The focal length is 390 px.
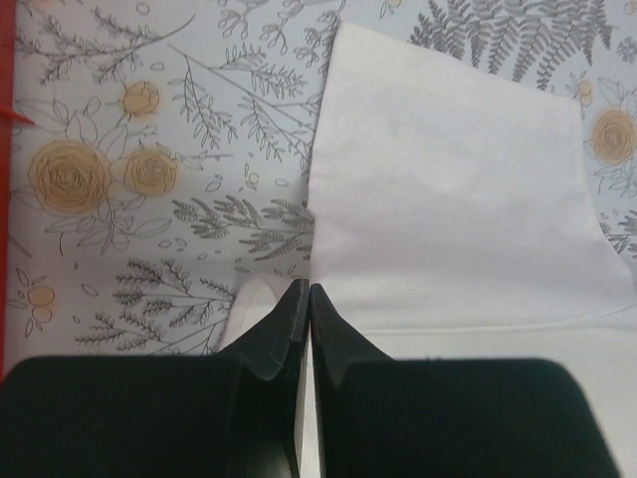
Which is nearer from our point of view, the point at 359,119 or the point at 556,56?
the point at 359,119

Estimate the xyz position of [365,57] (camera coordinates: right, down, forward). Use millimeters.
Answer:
(33, -112, 235)

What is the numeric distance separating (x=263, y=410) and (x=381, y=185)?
0.21 meters

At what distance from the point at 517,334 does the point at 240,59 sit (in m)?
0.27

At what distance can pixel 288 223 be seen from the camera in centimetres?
23.3

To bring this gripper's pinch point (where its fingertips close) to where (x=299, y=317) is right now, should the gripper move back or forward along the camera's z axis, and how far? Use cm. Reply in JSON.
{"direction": "back", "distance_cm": 4.5}

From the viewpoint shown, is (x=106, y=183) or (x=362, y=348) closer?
(x=362, y=348)

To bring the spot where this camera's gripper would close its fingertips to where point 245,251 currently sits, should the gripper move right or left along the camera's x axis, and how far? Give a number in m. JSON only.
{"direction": "left", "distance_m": 0.037}

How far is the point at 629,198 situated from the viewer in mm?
288

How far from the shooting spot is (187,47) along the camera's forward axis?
0.699 feet

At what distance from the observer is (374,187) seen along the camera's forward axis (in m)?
0.24

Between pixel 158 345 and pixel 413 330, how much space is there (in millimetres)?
164

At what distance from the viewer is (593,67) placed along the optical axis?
0.890 ft

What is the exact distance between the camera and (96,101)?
0.20 meters

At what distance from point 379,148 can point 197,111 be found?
11.1cm

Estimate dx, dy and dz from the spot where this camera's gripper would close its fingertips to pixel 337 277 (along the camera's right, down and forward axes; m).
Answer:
(0.019, 0.004, 0.098)

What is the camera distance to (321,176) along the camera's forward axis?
235mm

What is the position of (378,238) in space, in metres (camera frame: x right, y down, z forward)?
(0.043, -0.003, 0.248)

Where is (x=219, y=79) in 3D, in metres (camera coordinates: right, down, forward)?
(-0.051, -0.092, 0.218)

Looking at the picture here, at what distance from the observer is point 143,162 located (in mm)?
213

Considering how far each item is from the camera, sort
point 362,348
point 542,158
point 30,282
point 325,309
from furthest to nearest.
point 542,158 → point 30,282 → point 325,309 → point 362,348

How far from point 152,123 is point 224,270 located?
90 millimetres

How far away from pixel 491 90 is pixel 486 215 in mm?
83

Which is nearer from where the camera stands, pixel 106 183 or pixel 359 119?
pixel 106 183

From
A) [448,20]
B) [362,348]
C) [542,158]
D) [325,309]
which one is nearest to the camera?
[362,348]

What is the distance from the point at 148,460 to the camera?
2.9 cm

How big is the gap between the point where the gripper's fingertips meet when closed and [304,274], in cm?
8.9
